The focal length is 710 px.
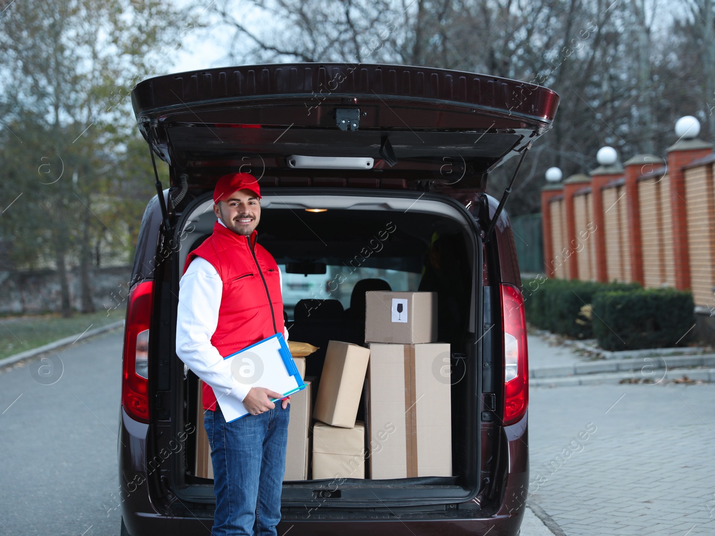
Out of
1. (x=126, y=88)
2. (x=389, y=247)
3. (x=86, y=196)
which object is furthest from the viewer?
(x=86, y=196)

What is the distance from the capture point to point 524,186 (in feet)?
60.6

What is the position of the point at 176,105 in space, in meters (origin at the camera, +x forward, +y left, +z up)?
(2.40, 0.61, 0.55)

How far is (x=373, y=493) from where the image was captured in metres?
3.07

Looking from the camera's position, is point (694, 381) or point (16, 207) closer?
point (694, 381)

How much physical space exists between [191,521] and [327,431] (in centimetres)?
78

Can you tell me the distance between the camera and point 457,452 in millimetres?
3450

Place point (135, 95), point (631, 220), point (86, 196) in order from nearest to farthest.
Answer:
1. point (135, 95)
2. point (631, 220)
3. point (86, 196)

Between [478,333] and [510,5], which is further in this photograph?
[510,5]

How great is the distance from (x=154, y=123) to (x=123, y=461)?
141cm

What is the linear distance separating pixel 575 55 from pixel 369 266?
13.2 metres

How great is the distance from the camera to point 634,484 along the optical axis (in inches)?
191

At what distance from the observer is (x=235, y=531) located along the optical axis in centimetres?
266

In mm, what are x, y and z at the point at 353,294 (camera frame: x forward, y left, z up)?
(4625, 23, -171)

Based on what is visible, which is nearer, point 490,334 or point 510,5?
point 490,334

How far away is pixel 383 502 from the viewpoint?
2.99 m

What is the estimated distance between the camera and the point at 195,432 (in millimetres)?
3348

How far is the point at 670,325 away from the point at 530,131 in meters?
7.84

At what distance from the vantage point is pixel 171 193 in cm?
324

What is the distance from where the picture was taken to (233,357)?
106 inches

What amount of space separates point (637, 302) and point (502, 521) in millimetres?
7391

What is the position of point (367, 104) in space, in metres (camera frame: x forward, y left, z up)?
(2.46, -0.03, 0.57)

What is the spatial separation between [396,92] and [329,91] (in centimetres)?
23
